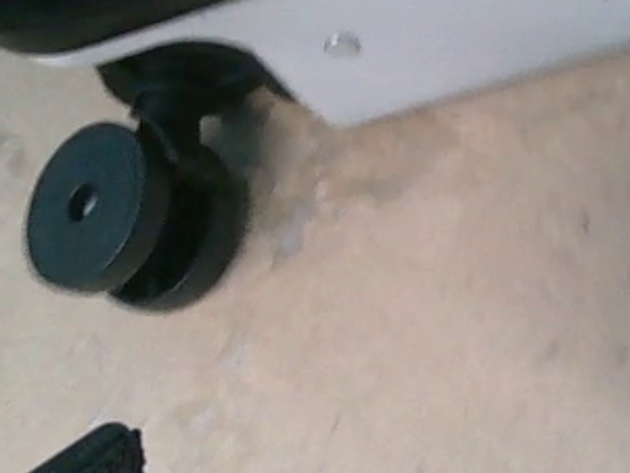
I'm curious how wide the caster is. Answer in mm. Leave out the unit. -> 72
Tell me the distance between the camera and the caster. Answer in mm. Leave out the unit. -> 256
